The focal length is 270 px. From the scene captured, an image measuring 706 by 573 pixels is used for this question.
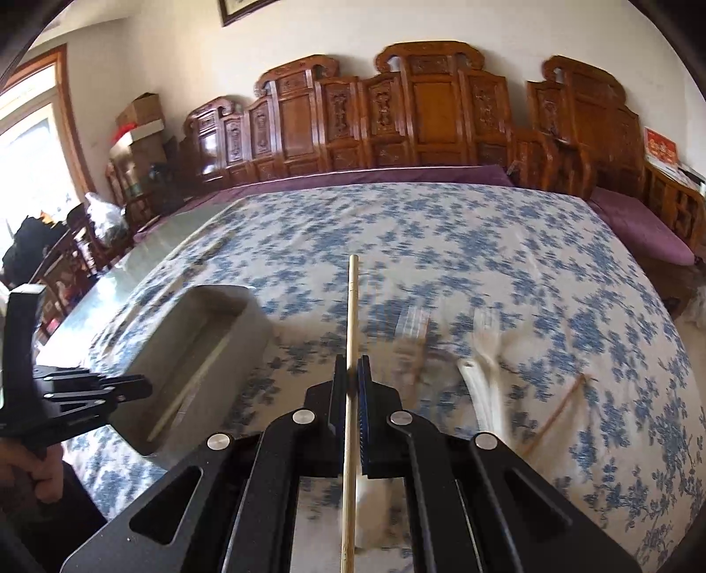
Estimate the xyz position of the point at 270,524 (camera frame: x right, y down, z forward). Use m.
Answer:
(-0.017, 0.047, 0.040)

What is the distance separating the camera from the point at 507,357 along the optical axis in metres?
0.222

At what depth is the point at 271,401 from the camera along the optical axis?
23.1 centimetres

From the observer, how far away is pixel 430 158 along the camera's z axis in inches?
43.07

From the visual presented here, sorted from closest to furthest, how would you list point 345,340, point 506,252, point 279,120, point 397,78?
point 345,340
point 506,252
point 397,78
point 279,120

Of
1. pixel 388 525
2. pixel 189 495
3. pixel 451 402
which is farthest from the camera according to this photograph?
pixel 451 402

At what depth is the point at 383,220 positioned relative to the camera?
470 millimetres

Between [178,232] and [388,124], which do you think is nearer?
[178,232]

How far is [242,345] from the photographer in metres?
0.244

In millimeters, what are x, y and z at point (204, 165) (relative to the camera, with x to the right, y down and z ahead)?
(-1025, -916, 1532)

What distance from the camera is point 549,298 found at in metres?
0.263

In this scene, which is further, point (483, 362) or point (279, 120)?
point (279, 120)

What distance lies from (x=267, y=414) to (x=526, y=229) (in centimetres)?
46.2

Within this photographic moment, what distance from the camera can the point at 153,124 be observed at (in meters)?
1.286

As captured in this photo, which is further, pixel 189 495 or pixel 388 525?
pixel 388 525

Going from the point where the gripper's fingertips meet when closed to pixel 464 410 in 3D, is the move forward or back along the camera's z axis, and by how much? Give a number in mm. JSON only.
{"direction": "forward", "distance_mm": 65}

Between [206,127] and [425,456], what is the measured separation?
202.6cm

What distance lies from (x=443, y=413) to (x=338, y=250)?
0.934ft

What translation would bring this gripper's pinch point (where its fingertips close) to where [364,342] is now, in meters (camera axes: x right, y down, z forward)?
(0.012, 0.008, 0.140)

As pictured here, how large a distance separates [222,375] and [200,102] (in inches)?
78.83

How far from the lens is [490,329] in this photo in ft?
0.812

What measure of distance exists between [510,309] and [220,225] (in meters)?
0.656

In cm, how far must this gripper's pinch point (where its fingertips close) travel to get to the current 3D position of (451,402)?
12.1

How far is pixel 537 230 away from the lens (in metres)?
0.376

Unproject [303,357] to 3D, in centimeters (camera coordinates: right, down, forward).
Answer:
(-4.8, 6.0, 26.7)

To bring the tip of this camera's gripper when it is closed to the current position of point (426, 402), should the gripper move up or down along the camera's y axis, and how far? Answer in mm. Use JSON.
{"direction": "down", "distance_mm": 51}

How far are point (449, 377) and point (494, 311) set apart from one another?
3.92 inches
